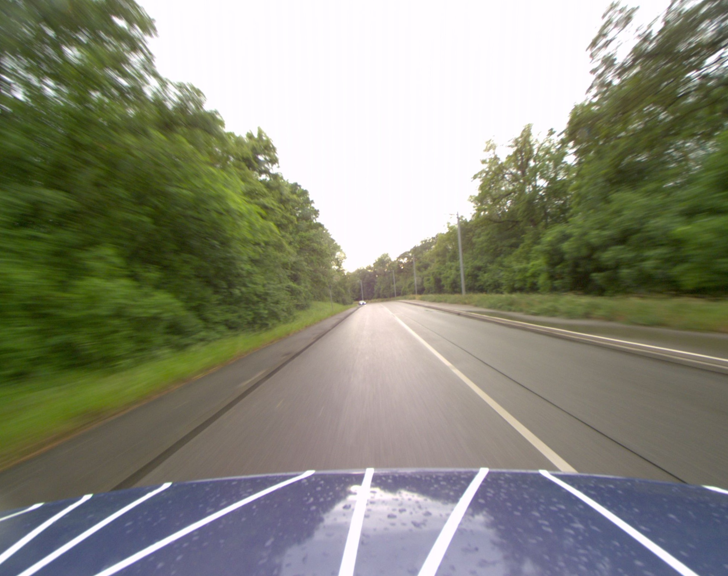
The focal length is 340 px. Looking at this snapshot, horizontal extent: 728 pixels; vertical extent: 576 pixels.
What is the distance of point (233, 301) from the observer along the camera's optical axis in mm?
15666

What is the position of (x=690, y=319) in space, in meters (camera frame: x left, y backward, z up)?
(-8.77, -8.85, -0.87)

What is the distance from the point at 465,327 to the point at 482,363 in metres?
7.26

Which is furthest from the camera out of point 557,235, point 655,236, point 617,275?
point 557,235

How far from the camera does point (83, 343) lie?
6.75m

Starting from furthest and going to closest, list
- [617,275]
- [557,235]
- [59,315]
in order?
[557,235] → [617,275] → [59,315]

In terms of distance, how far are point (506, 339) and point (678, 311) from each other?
4.80m

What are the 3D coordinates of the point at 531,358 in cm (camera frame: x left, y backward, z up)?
(-402, -797, -169)

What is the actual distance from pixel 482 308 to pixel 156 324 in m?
21.0

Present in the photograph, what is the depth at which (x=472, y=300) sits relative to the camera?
93.6 feet

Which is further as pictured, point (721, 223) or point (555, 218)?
point (555, 218)

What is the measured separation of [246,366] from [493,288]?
31.3 m

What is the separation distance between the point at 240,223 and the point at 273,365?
5.25m

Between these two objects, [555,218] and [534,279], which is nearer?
[534,279]

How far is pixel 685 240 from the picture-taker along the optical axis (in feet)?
31.5

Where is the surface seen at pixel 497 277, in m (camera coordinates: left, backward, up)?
(-12.79, -32.09, 0.91)

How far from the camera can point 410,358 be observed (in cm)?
876

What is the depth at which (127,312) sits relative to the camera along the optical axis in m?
7.80

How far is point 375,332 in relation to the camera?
15.3 m

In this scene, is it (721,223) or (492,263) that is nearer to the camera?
(721,223)

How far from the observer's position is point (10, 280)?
637 cm

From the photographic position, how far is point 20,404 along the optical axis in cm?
569

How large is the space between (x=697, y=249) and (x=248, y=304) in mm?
16473
